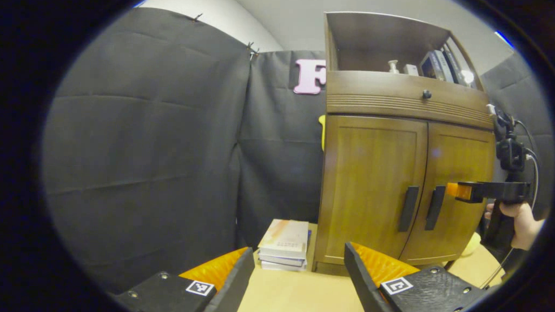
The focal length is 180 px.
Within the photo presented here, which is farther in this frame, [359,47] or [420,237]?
[359,47]

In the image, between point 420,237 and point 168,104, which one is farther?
point 168,104

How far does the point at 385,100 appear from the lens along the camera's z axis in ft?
1.254

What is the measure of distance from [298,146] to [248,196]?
48.5 cm

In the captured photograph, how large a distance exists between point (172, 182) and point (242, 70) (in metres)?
0.929

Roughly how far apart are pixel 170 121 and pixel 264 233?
0.966 metres

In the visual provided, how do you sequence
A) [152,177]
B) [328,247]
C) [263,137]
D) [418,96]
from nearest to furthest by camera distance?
[418,96], [328,247], [152,177], [263,137]

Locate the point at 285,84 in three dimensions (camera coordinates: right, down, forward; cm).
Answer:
(4.0, -54.5, 105.9)

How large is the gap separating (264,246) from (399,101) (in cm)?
70.3

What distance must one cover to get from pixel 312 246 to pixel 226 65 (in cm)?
128.9

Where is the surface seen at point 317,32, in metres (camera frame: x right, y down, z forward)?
(0.471, -1.963, 1.763)

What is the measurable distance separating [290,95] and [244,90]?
316 millimetres

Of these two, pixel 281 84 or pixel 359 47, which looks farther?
pixel 281 84

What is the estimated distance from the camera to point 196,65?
763 millimetres

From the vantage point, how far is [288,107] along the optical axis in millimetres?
1046

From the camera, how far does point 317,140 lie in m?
0.984

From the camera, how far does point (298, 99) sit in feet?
3.369

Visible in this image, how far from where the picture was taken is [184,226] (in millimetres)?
717

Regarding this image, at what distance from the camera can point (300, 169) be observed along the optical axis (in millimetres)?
1015

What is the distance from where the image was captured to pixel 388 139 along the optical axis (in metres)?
0.387

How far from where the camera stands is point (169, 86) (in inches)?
25.88

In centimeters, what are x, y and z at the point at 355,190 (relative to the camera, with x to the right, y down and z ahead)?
(21.6, 10.8, 43.5)

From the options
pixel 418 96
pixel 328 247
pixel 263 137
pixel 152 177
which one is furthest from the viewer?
pixel 263 137
